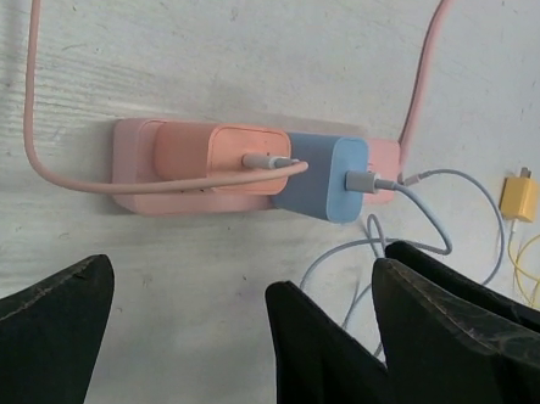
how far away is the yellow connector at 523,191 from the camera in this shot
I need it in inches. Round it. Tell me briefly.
20 inches from the camera.
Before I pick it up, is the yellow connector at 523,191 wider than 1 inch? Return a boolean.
True
